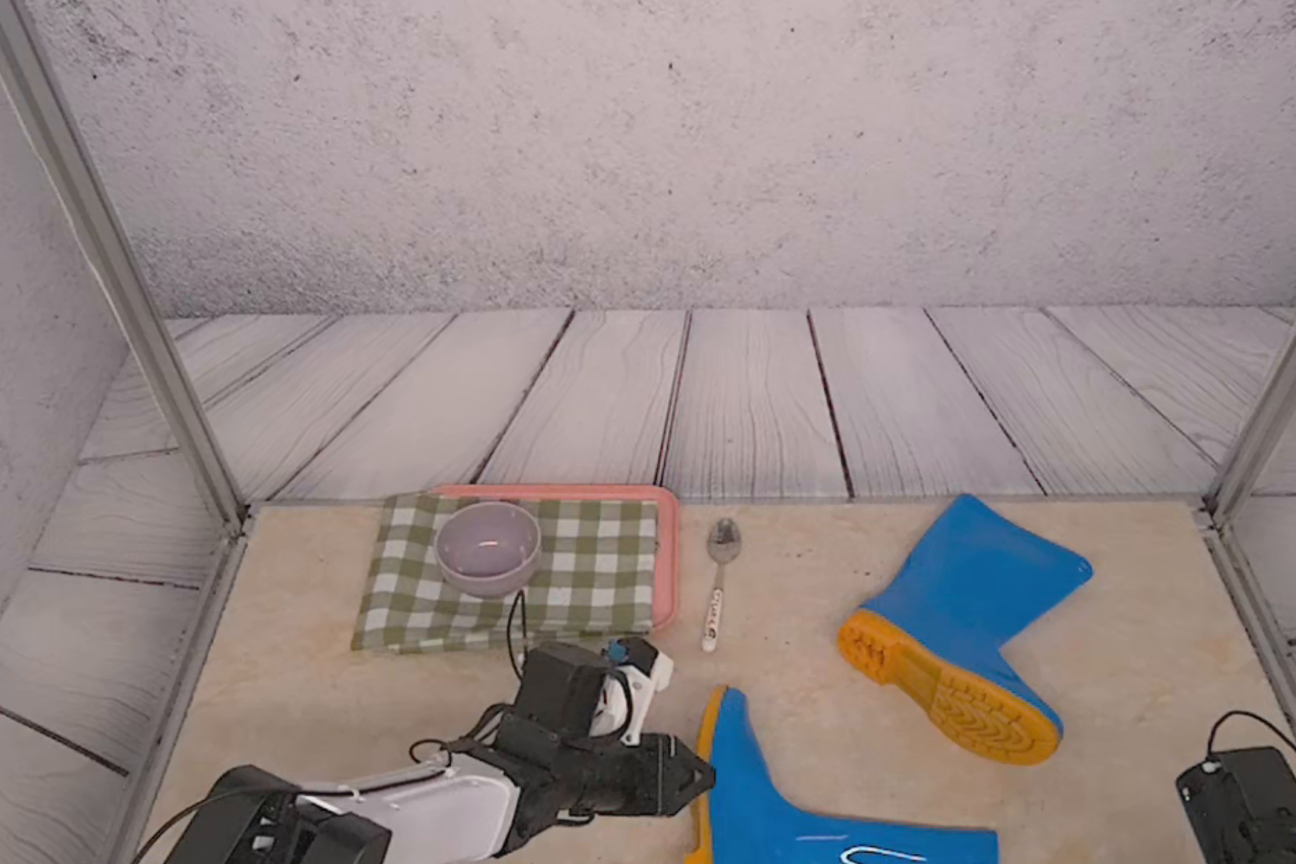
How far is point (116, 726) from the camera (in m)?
1.031
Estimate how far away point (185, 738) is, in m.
1.042
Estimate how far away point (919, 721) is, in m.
1.046
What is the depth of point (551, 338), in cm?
110.5
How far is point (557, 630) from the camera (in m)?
1.080
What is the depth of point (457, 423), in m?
1.184
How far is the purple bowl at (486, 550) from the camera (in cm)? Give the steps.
Opposite edges: (433, 550), (540, 550)
True span: about 11.4 cm
Span in the image = 540 - 433 = 107 px
Focal length: about 1050 px
Depth = focal length * true span / span in the image = 1050 * 11.4 / 107 = 111.9 cm
